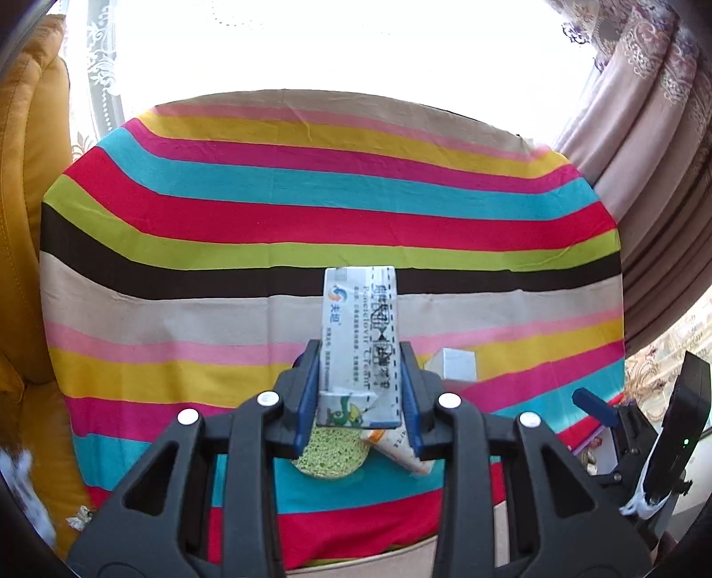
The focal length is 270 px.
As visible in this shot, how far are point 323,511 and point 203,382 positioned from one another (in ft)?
0.54

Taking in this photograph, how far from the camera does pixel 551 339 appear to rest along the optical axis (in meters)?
0.34

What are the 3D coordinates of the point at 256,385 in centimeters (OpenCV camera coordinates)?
(-10.0, 10.2, 23.7)

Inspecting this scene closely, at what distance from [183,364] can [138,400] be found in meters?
0.07

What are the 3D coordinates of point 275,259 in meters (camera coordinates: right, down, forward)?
(-0.108, -0.025, 0.335)

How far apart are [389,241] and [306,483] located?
326mm

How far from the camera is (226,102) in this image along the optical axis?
13.30 inches

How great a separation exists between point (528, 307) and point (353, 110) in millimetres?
433

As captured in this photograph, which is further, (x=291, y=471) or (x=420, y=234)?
(x=420, y=234)

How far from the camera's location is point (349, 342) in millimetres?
108

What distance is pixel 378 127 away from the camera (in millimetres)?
424

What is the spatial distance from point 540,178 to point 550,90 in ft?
0.72

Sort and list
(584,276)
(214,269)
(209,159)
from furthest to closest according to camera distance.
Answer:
(584,276)
(209,159)
(214,269)

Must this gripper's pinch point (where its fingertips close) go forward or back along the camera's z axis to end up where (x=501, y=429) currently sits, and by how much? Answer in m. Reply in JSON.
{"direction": "back", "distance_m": 0.064}

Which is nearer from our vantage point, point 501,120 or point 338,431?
point 338,431

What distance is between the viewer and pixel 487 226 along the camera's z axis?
0.46m

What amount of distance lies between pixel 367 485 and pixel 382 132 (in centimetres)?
50.1

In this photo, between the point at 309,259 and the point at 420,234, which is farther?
the point at 420,234

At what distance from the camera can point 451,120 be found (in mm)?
461

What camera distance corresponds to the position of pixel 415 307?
0.33 metres

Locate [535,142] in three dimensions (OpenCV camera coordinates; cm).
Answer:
(40.6, -31.8, 48.2)

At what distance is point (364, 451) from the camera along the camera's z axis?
0.20 m

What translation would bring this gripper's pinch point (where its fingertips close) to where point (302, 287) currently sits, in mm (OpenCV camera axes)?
(-68, -25, 188)

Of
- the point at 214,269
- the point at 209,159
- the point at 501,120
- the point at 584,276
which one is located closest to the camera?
the point at 214,269

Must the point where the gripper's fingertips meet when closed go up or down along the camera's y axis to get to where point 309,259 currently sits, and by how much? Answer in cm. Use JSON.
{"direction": "up", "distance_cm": 6.0}

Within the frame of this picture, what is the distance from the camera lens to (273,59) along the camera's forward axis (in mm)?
325

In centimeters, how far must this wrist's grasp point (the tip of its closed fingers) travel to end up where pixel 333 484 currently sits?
16.1
